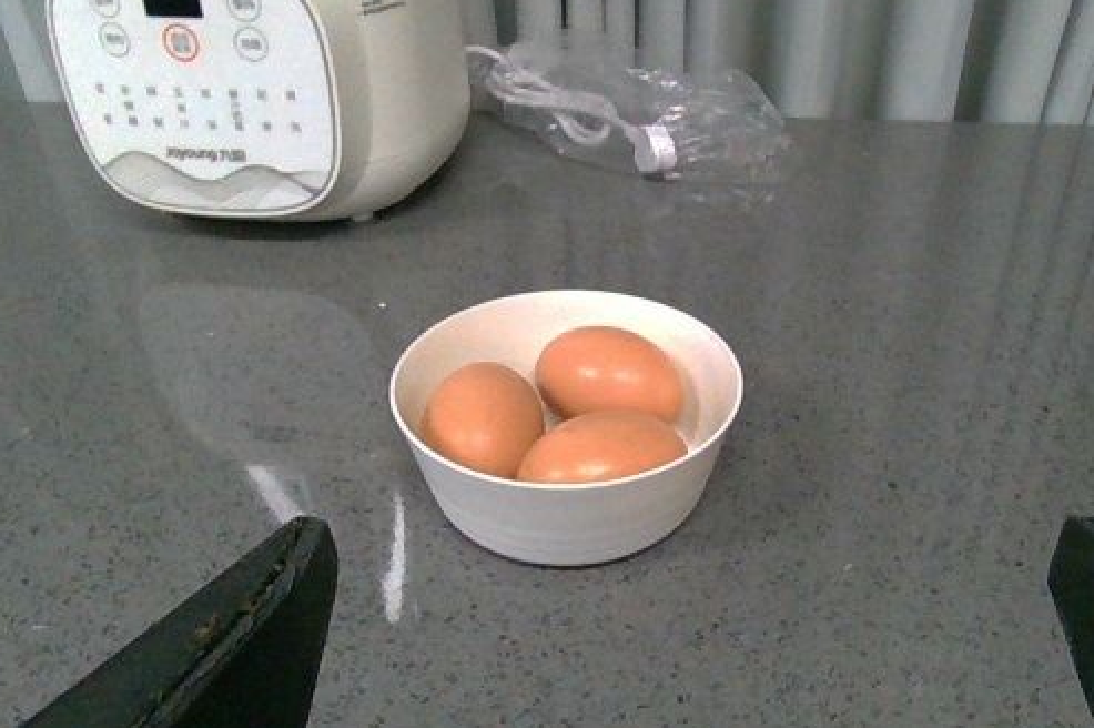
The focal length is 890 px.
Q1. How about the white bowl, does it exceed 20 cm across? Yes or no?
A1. No.

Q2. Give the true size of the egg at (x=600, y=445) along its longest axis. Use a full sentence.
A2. Judging from the image, the egg at (x=600, y=445) is about 5.0 cm long.

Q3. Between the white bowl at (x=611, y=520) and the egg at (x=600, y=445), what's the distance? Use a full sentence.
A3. The 3D distance between the white bowl at (x=611, y=520) and the egg at (x=600, y=445) comes to 2.3 cm.

